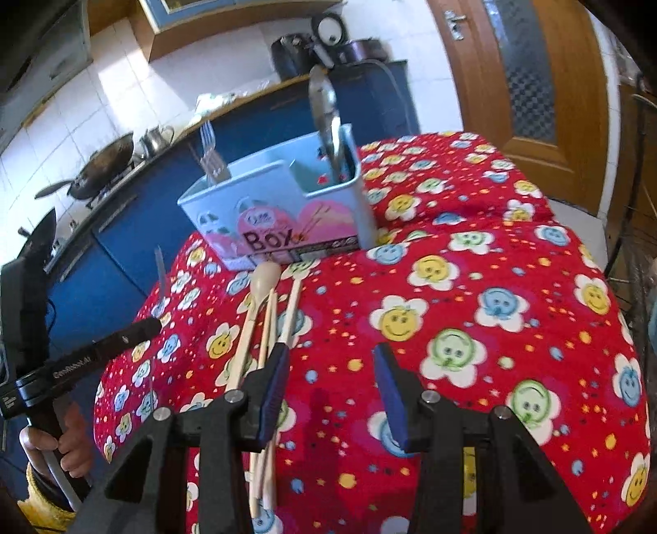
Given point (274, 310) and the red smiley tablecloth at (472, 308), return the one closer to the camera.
the red smiley tablecloth at (472, 308)
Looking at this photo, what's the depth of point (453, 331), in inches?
5.7 in
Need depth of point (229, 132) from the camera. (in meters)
0.626 m
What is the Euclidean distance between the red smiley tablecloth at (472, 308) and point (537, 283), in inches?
2.4 in
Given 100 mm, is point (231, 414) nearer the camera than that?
yep
